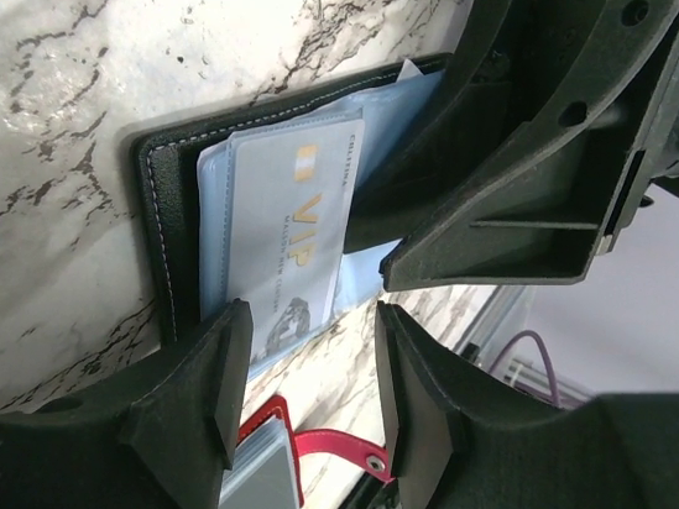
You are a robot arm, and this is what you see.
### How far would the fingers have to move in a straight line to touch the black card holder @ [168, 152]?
6.4 centimetres

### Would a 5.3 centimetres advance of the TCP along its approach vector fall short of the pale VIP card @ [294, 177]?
no

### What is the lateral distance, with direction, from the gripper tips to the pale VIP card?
left 0.5 centimetres

